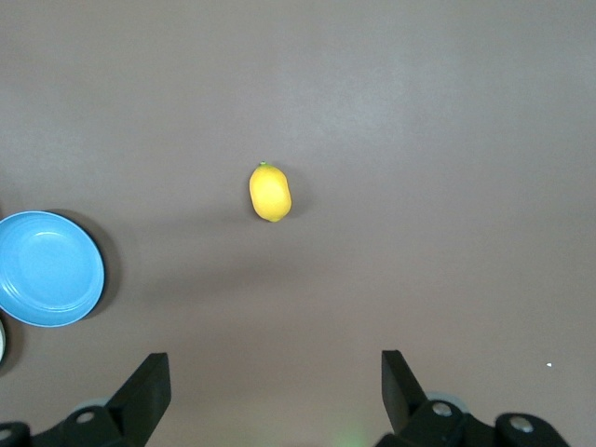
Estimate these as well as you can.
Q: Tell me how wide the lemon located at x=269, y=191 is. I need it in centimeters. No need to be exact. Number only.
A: 6
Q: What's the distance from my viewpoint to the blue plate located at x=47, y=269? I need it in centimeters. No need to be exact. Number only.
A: 60
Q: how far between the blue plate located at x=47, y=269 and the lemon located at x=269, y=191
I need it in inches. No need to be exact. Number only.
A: 16
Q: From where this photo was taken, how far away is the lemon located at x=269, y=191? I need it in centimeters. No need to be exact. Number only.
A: 53
